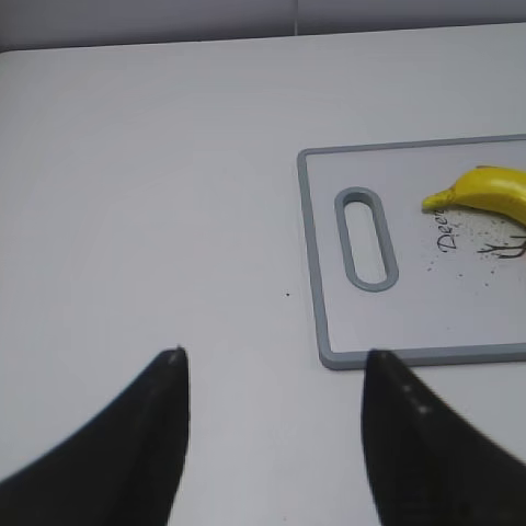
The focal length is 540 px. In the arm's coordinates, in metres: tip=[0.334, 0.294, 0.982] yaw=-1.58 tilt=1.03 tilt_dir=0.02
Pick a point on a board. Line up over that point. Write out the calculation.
Board: pixel (320, 285)
Going straight down, the gripper lands: below the image
Offset right in the image ≈ 0.029 m
Offset up in the image ≈ 0.184 m
Image right, in the arm's axes = (cos(yaw), sin(yaw)) = (cos(-1.58), sin(-1.58)) = (-0.009, -1.000)
Image up, in the arm's axes = (-sin(yaw), cos(yaw)) = (1.000, -0.009)
Move = offset right · image right + offset up · image up = 0.029 · (-0.009, -1.000) + 0.184 · (1.000, -0.009) = (0.184, -0.031) m
New position = tip + move = (0.334, 0.294) + (0.184, -0.031) = (0.518, 0.263) m
Distance to move = √(0.184² + (-0.031)²) = 0.187 m
Lined up before the move (within 0.02 m)? 0.187 ≥ 0.02, so no
